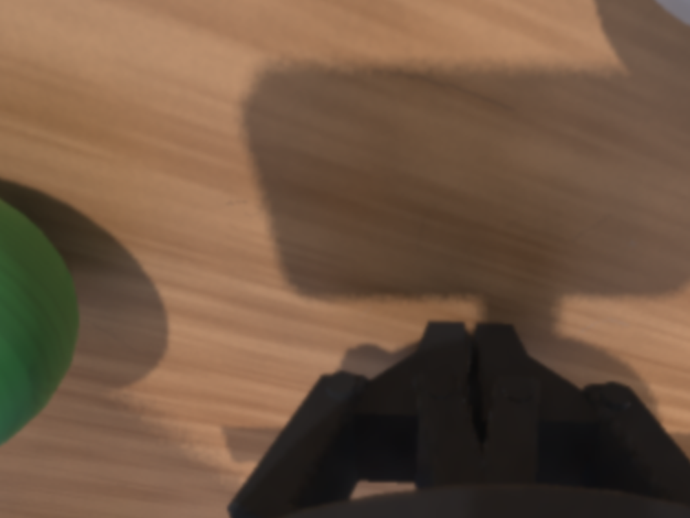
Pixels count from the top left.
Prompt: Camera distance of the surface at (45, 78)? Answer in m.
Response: about 0.079 m

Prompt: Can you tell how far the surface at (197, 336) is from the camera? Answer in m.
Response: about 0.105 m

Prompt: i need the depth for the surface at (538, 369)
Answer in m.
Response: about 0.088 m

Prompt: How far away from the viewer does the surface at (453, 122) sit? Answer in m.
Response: about 0.077 m

